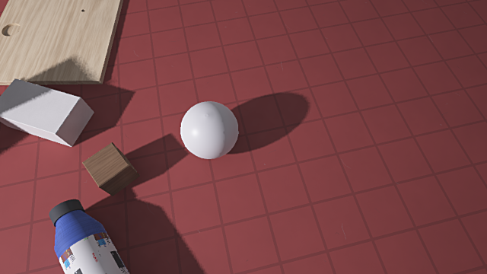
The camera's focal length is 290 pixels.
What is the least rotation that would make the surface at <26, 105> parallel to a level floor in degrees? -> approximately 0°
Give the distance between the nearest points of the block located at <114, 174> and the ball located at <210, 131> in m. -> approximately 0.063 meters
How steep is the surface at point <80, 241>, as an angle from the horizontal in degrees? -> approximately 16°
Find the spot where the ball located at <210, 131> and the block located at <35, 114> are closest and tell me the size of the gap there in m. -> approximately 0.133 meters
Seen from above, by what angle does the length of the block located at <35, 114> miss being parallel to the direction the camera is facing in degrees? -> approximately 72°
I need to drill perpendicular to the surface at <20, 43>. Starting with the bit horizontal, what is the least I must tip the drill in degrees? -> approximately 90°
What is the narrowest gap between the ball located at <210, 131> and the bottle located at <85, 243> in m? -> approximately 0.118 meters
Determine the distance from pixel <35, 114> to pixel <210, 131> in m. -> approximately 0.218 meters
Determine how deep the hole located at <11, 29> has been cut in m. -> approximately 0.004 meters
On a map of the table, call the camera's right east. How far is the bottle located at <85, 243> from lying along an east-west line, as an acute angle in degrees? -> approximately 52°
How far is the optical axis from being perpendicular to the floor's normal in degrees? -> approximately 64°
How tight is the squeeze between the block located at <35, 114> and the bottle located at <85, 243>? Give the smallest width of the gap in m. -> approximately 0.082 meters
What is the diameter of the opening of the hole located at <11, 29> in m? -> approximately 0.027 meters
